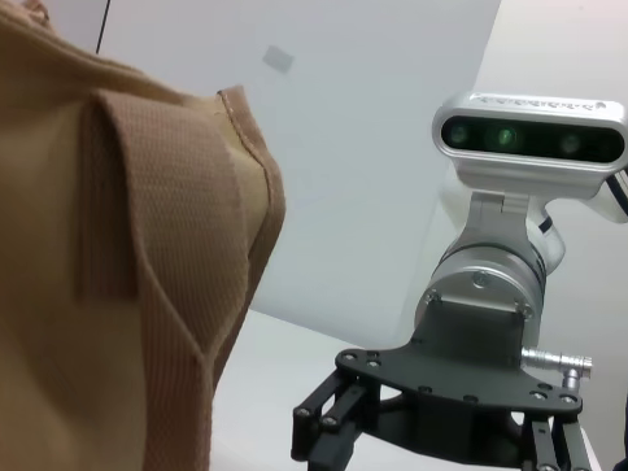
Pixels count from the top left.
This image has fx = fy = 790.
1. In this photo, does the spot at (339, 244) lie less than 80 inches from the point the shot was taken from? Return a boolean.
True
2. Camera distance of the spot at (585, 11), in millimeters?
1579 millimeters
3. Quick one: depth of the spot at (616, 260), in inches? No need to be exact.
67 inches
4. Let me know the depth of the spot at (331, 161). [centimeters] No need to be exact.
85 centimeters
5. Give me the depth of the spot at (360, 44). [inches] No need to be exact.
33 inches
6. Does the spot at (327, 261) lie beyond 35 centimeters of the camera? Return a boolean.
True
